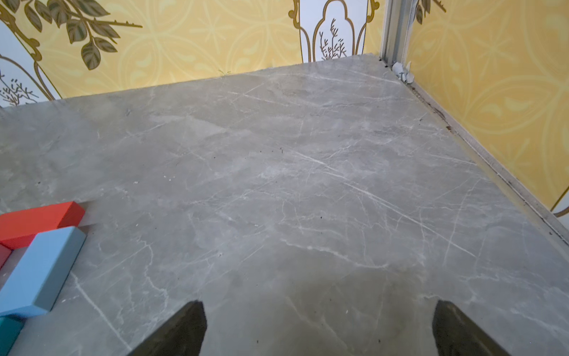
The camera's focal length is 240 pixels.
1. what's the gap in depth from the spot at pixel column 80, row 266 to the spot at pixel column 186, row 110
about 16.0 cm
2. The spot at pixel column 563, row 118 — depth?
about 19.9 cm
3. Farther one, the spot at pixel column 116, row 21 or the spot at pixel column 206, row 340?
the spot at pixel column 116, row 21
